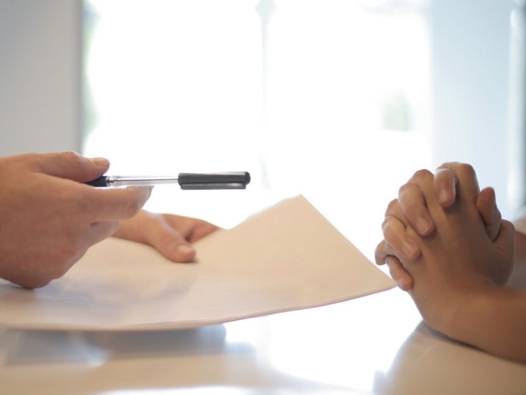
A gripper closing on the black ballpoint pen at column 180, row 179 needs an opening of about 10mm.
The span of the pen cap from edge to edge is 11mm.
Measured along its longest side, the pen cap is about 51mm.
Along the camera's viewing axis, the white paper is 549mm out.
